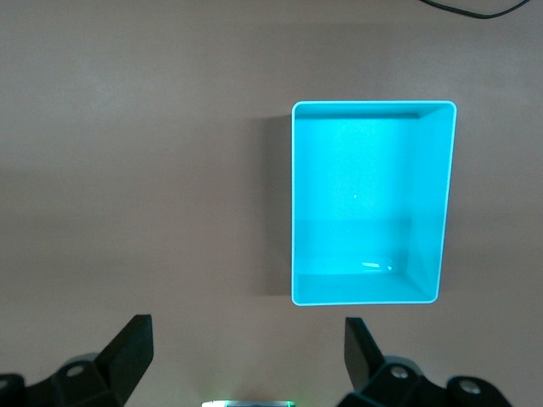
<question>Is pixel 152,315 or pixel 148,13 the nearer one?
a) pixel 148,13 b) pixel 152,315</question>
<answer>a</answer>
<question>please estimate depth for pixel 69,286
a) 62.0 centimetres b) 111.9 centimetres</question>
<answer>a</answer>
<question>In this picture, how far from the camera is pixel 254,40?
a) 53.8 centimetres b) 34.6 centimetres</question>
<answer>a</answer>
